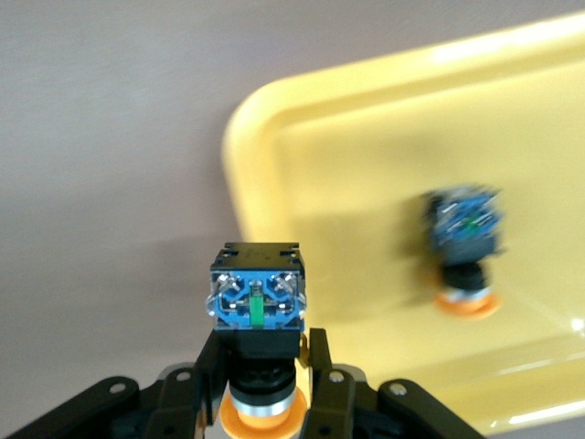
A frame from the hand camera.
- Distance of the surface at 14,291 from the lens? (in cm) Number only.
= 22.9
- The surface at 236,131 and the surface at 237,412: which is further from the camera?
= surface at 236,131
- How far does the surface at 120,223 lie from the point of view of this shot? (in cm) Number only.
= 22.0
